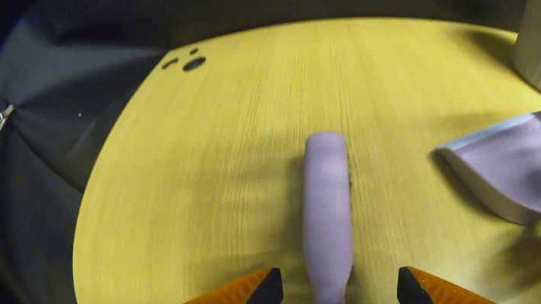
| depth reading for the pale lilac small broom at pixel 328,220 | 0.156 m |
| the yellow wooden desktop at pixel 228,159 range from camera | 0.295 m |
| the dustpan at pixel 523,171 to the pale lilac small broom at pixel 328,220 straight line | 0.232 m |
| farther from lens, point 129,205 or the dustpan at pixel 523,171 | point 129,205 |
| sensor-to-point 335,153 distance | 0.192 m |
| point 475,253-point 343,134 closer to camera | point 475,253 |
